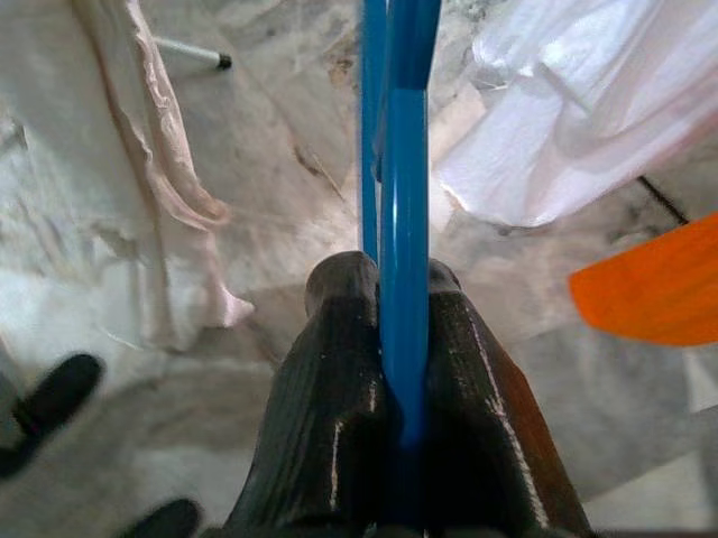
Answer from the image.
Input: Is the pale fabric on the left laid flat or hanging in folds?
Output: Hanging in folds
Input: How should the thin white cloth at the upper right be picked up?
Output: Pinch a loose fold gently.
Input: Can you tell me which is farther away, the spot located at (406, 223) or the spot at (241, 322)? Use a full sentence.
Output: Of the spot located at (406, 223) and the spot at (241, 322), the more remote from the camera is the spot at (241, 322).
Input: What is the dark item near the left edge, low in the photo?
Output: It looks like a person's black shoe or sandal.
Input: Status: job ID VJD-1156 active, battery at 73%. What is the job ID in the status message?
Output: The job ID is VJD-1156.
